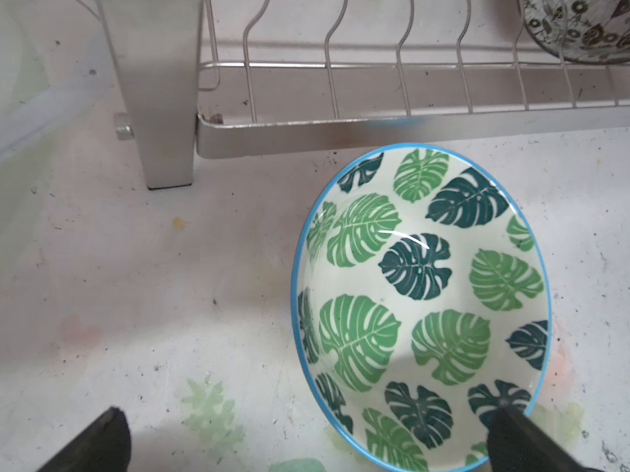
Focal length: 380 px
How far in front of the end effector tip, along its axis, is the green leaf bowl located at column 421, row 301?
about 10 centimeters
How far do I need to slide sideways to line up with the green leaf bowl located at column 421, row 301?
right by 6 centimeters
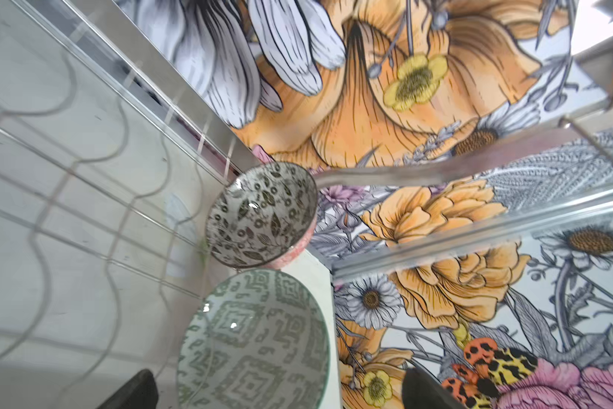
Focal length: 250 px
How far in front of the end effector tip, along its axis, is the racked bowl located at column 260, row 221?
about 21 centimeters
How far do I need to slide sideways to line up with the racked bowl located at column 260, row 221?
left by 2 centimeters
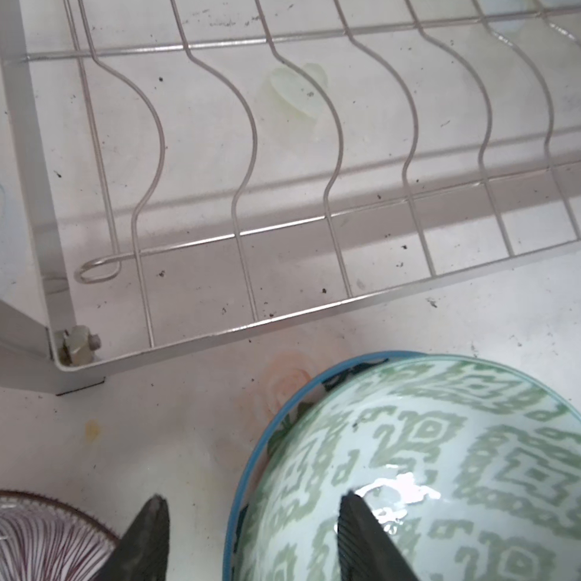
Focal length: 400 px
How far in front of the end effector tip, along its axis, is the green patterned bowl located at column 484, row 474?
about 4 centimeters
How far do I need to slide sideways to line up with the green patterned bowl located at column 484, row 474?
right by 9 centimeters
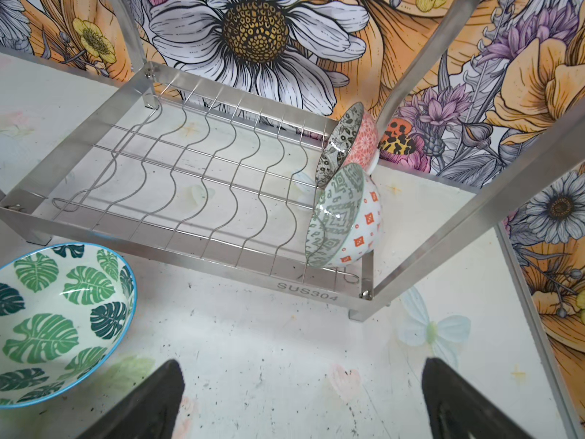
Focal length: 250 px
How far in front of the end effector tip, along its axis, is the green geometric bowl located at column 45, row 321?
about 11 centimeters
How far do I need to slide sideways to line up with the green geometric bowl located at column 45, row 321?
left by 24 centimeters
